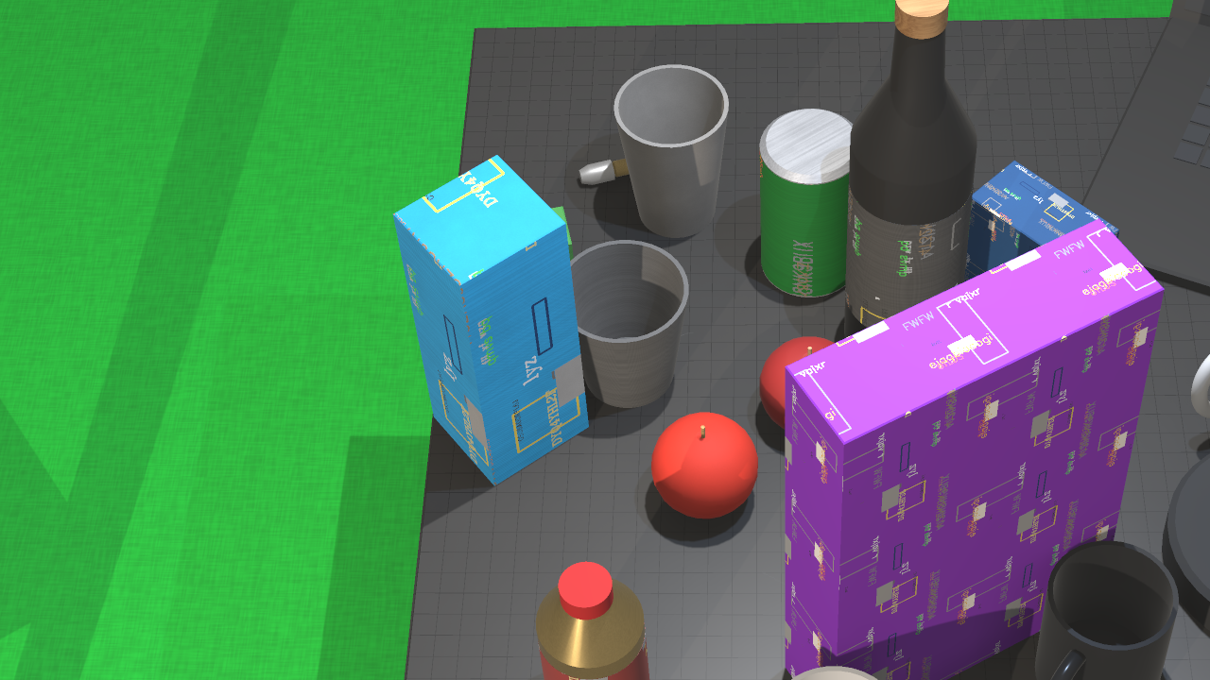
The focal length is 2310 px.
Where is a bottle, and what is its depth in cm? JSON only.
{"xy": [908, 178], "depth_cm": 136.6}
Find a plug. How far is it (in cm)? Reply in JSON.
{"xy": [603, 171], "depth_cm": 162.5}
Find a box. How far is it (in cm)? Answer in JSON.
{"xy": [961, 459], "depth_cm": 118.9}
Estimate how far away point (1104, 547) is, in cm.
132.5
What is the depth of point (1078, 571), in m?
1.341
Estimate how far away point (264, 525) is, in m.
2.416
